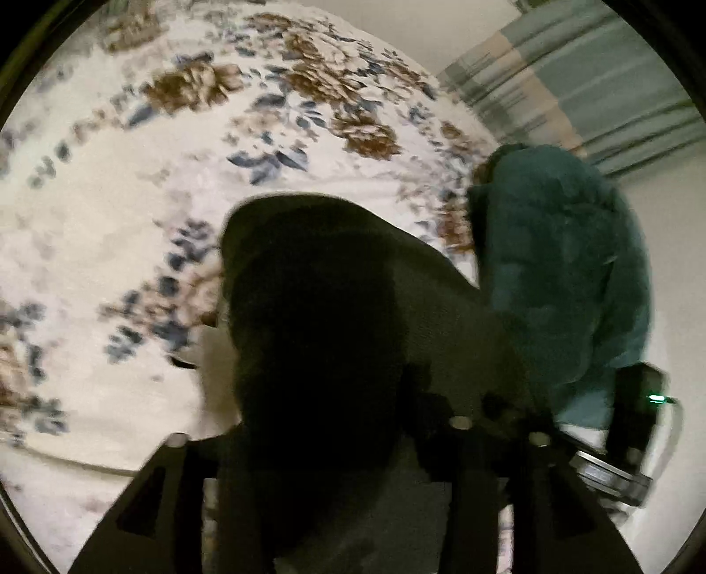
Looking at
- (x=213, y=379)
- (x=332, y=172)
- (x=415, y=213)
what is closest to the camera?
(x=213, y=379)

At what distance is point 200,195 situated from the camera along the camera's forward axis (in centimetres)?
28.5

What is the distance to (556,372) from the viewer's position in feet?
1.55

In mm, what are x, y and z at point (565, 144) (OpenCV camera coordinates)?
(911, -670, 783)

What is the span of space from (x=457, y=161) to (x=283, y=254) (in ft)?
2.15

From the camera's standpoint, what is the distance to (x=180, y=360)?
0.24 metres

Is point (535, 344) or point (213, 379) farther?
point (535, 344)

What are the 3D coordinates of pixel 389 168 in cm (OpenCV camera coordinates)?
(5.8, -24.2, 47.0)

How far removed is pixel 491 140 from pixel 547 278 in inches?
26.49

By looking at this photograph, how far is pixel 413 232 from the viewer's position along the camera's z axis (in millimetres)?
463

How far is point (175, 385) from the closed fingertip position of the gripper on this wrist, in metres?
0.23

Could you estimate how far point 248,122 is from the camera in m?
0.34

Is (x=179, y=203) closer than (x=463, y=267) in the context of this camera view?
Yes

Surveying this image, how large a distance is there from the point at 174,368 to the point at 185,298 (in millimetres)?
80

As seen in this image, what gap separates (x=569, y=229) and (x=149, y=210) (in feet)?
2.37

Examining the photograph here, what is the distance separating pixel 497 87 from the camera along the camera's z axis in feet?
2.35

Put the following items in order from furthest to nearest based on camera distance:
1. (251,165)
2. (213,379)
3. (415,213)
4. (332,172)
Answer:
1. (415,213)
2. (332,172)
3. (251,165)
4. (213,379)

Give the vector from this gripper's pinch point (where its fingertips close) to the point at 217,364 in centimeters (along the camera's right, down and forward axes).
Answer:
(-15.7, 4.2, 13.5)

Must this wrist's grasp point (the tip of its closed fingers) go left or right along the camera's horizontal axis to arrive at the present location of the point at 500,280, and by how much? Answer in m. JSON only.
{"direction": "right", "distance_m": 0.263}

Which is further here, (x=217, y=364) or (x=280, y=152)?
(x=280, y=152)

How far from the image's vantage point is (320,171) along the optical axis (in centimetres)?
38.8

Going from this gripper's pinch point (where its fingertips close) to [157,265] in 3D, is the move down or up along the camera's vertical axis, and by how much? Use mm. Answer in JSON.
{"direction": "up", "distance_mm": 70}

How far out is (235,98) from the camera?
331mm

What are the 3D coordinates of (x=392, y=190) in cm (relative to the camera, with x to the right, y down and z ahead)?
(6.1, -19.0, 45.9)

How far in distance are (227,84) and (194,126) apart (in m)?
0.13

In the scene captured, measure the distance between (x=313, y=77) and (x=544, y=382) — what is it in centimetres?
83.0

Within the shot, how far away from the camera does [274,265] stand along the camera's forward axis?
13.7 cm
